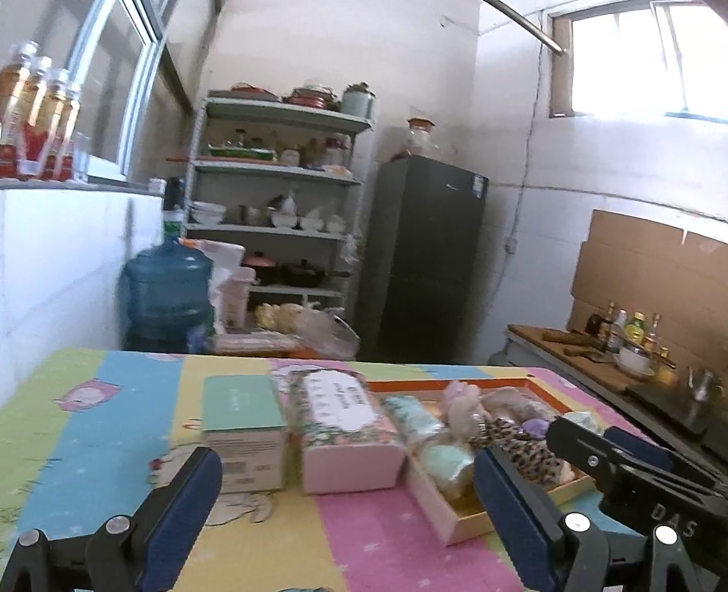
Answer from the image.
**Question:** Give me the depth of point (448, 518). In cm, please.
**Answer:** Approx. 21.7 cm.

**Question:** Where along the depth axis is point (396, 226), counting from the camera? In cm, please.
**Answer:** Approx. 198.1 cm.

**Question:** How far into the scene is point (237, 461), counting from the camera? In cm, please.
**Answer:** Approx. 23.2 cm.

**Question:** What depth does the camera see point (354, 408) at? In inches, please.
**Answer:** Approx. 11.8 in.

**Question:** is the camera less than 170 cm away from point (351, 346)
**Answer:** Yes.

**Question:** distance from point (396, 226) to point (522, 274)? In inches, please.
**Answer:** Approx. 31.7 in.

